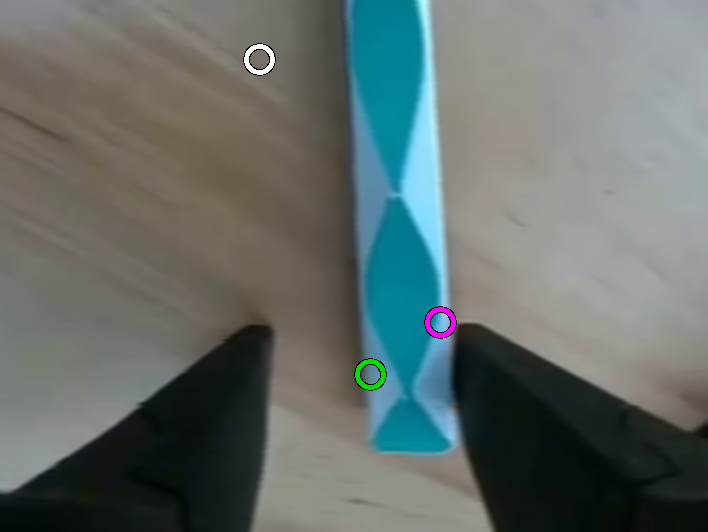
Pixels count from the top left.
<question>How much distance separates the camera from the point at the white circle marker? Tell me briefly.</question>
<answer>84 millimetres, roughly.</answer>
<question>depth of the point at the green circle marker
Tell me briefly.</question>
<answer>95 millimetres, roughly.</answer>
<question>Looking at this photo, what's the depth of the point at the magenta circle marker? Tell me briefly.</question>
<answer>Its depth is about 90 millimetres.</answer>
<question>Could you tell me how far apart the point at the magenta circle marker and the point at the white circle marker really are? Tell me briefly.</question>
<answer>That's roughly 42 millimetres.</answer>
